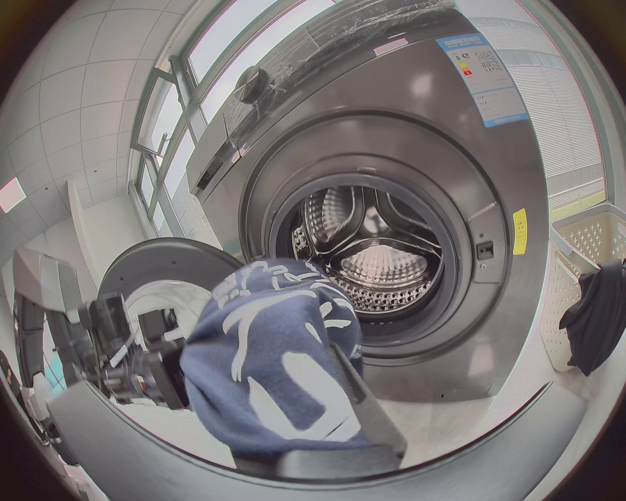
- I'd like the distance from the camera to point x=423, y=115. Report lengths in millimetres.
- 125 millimetres.
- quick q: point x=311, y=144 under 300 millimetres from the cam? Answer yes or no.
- Yes.
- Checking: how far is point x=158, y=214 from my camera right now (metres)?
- Approximately 2.338 metres.
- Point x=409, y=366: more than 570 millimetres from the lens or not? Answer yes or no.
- No.
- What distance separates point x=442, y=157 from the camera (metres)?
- Somewhere near 0.137 metres.
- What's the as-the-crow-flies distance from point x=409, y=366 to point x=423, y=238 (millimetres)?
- ~339 millimetres
